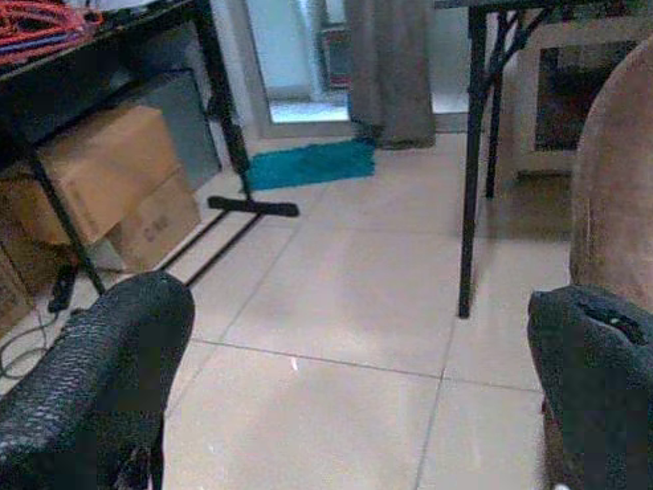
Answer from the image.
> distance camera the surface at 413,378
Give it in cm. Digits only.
108.0
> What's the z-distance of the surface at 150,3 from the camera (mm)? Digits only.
1439
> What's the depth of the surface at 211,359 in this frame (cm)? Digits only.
120.5
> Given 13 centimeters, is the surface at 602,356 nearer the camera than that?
Yes.
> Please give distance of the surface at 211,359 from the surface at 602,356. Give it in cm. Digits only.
119.1
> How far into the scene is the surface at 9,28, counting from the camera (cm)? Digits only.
98.7
